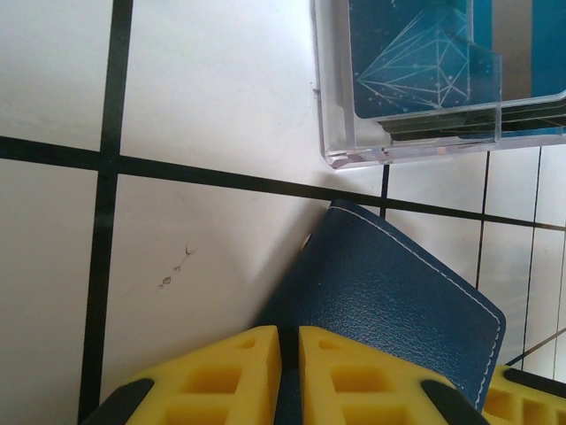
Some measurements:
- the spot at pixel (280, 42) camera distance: 0.10 metres.
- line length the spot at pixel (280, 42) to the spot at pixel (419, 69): 0.04 metres.
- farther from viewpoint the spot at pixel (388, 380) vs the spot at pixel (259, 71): The spot at pixel (259, 71).
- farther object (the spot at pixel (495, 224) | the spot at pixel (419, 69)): The spot at pixel (495, 224).
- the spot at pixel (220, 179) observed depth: 0.09 metres.
